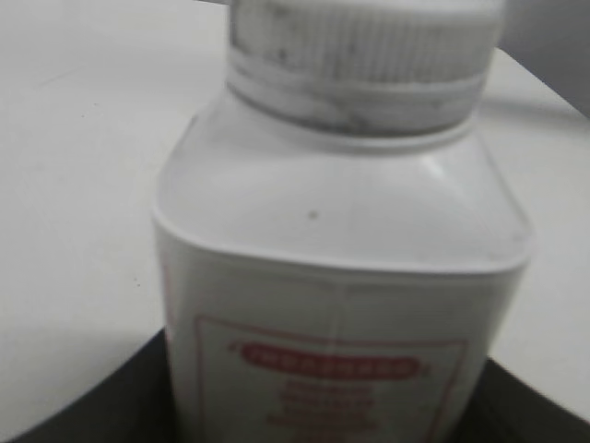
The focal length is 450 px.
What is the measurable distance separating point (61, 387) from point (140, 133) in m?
0.172

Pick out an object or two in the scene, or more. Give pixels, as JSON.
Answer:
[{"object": "bottle", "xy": [341, 276]}, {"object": "ribbed cap", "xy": [363, 64]}]

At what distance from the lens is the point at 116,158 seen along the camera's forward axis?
9.71 inches

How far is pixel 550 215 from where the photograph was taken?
26.9 centimetres

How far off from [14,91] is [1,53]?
85 mm

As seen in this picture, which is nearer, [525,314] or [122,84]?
[525,314]

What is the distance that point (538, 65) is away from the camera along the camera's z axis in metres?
0.618

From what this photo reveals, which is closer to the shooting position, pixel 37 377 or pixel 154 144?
pixel 37 377

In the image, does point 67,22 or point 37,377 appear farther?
point 67,22

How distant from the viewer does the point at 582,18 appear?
1.889 feet

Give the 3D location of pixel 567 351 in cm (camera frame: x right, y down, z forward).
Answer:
(10.6, 5.6, 17.8)

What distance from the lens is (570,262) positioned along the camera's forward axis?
230mm

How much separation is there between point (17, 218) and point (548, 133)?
37.8cm

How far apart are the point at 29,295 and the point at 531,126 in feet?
1.247

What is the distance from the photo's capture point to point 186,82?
0.349 meters

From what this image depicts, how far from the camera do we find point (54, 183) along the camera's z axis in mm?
220

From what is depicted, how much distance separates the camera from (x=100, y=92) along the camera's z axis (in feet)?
1.036

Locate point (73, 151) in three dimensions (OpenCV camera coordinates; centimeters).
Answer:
(-12.0, -3.0, 24.7)
